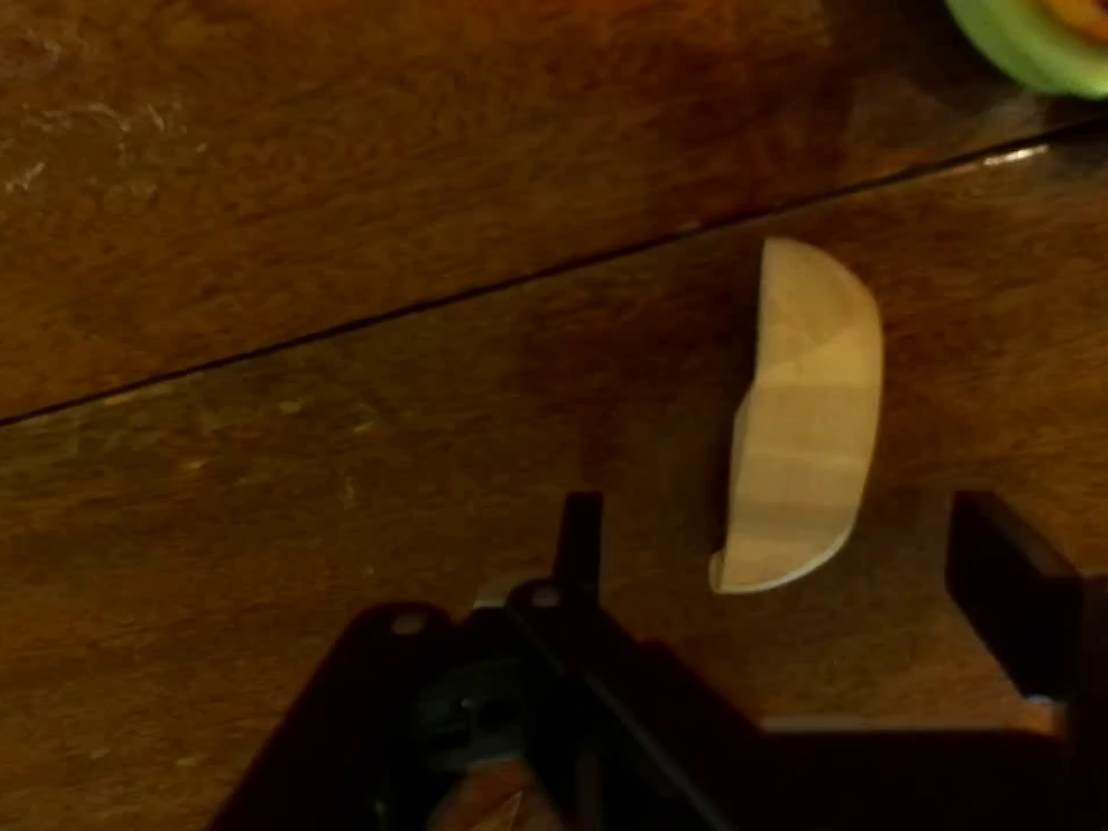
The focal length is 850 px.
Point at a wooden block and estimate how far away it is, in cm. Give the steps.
Pixel: (809, 404)
Edge pixels: (779, 585), (834, 258)
Size in pixels = sqrt((834 - 779)**2 + (585 - 258)**2) = 332 px
Actual size ~ 6.1 cm
Distance = focal length * actual size / size in pixels = 850 * 6.1 / 332 = 15.6 cm
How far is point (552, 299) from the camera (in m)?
0.164
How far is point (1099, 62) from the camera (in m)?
0.118
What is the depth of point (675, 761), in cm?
8.2
